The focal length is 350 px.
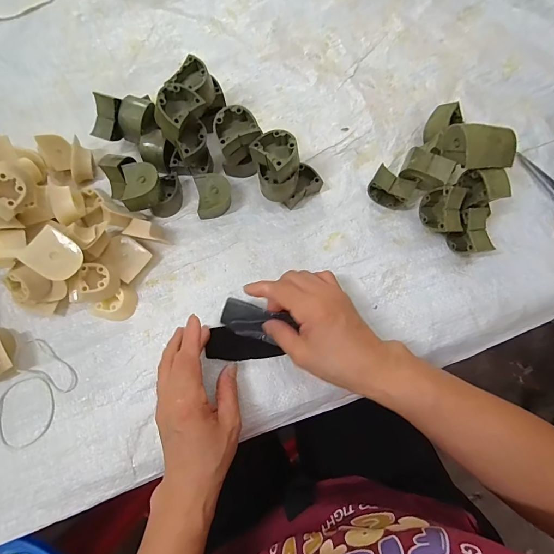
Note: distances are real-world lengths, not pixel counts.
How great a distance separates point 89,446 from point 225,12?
56.8cm

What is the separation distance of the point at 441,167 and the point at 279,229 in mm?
179

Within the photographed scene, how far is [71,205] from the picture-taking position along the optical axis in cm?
35.6

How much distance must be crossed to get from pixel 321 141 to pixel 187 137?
0.16 m

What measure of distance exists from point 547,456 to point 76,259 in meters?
0.42

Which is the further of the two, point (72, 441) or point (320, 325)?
point (72, 441)

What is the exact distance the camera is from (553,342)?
1067 mm

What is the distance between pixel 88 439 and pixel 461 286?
42.4cm

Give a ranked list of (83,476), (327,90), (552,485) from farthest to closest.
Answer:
(327,90), (83,476), (552,485)

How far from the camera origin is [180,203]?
0.41 meters

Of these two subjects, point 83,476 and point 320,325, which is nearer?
point 320,325

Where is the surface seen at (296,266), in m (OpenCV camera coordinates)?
(0.021, -0.011, 0.396)

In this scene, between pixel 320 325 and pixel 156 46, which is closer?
pixel 320 325

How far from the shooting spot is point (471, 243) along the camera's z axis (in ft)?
1.20

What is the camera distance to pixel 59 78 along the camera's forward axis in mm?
437

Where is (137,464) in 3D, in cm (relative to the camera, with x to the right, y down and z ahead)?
(-14.0, 18.8, 33.5)

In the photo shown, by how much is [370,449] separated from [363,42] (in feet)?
1.85

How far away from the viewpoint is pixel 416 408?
28.8 centimetres

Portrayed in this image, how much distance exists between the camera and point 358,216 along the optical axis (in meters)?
0.41

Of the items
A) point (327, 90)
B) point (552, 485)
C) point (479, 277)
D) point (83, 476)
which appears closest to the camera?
point (552, 485)

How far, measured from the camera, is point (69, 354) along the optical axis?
1.182ft

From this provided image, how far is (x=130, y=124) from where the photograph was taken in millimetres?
375

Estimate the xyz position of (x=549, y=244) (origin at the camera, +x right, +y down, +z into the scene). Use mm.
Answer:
(303, -36, 406)
